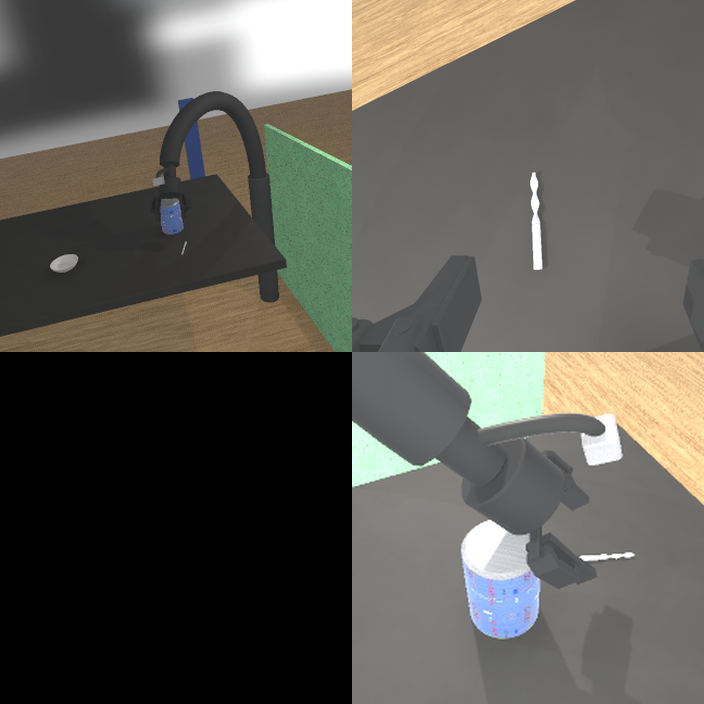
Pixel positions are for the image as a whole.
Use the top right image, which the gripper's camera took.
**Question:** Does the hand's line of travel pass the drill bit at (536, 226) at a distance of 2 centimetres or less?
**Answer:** No.

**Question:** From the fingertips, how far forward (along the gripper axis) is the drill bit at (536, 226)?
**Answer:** 3.3 inches.

